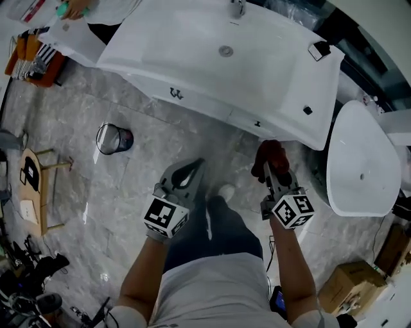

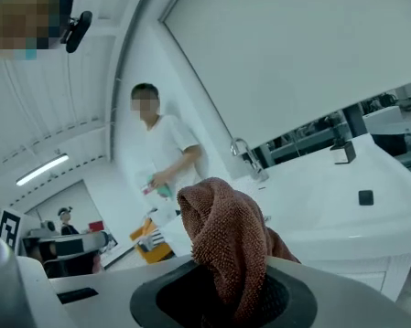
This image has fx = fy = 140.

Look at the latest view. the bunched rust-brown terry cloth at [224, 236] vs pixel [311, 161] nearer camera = the bunched rust-brown terry cloth at [224, 236]
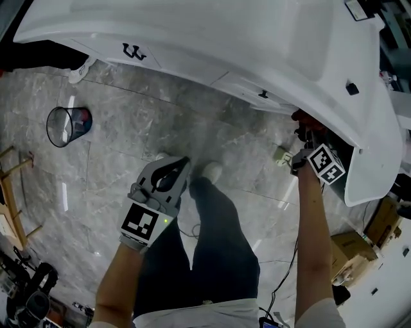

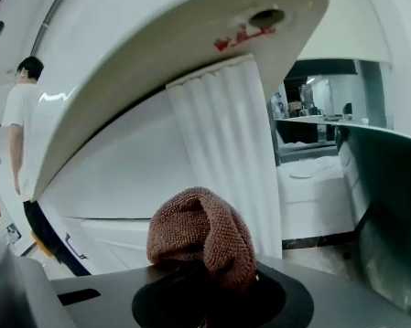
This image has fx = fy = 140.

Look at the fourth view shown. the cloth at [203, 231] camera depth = 8 centimeters
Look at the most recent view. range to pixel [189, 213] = 8 centimeters
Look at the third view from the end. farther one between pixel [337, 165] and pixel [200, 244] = pixel [337, 165]
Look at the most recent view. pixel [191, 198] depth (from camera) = 8 centimeters
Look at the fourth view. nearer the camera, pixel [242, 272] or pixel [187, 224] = pixel [242, 272]
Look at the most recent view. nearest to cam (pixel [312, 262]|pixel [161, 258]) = pixel [161, 258]
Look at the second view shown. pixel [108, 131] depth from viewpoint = 257 centimeters
